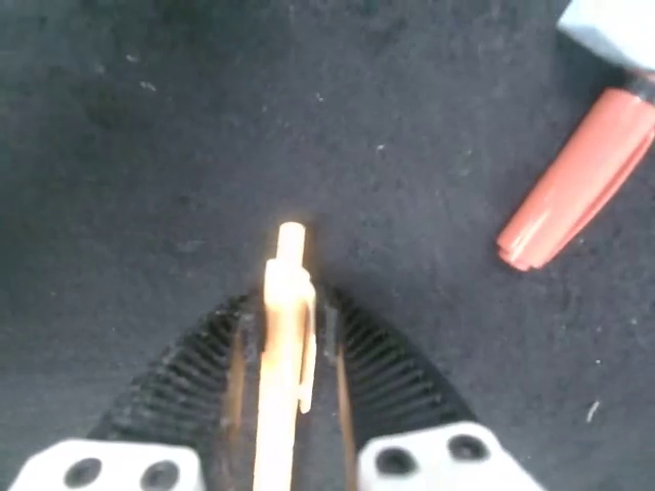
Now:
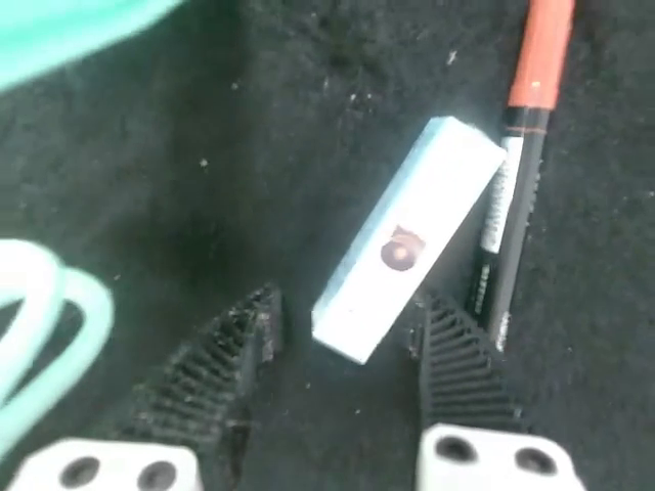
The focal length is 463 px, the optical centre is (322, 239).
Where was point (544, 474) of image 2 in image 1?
on the gripper
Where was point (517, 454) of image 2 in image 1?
on the gripper
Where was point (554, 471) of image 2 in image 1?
on the gripper
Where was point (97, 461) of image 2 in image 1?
on the gripper
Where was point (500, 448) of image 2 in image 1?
on the gripper
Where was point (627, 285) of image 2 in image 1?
out of view
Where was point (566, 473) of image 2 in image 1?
on the gripper
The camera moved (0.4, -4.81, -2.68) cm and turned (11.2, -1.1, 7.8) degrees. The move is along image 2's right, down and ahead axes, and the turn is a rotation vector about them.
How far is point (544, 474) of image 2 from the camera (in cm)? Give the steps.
In image 1: it moves with the camera, so can't triangulate
Depth by eye ≈ 7.2 cm
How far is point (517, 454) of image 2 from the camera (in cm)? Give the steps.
In image 1: it moves with the camera, so can't triangulate
Depth by eye ≈ 7.4 cm
